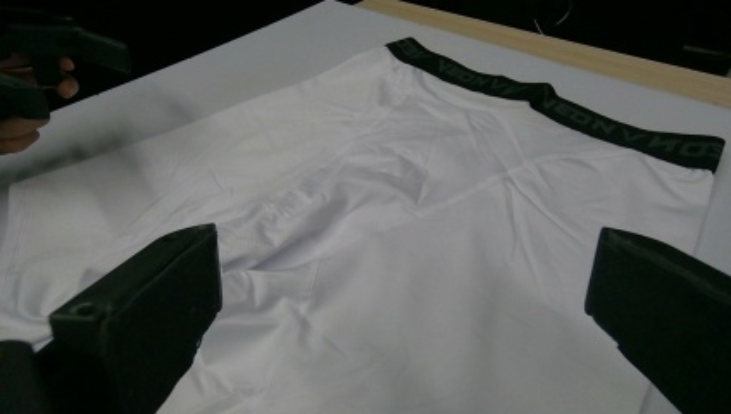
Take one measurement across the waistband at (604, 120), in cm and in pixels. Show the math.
Real size ≈ 31.3 cm
Edges: (392, 52), (720, 158)
Size in pixels = √((720 − 392)² + (158 − 52)²) = 345 px
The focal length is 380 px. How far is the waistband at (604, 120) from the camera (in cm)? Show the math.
Distance = focal length × real size / size in pixels = 380 × 31.3 / 345 = 34.5 cm
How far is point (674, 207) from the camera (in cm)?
23.8
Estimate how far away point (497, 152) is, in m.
0.29
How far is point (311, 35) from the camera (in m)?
0.52
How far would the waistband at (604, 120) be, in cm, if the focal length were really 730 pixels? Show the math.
Distance = focal length × real size / size in pixels = 730 × 31.3 / 345 = 66.2 cm
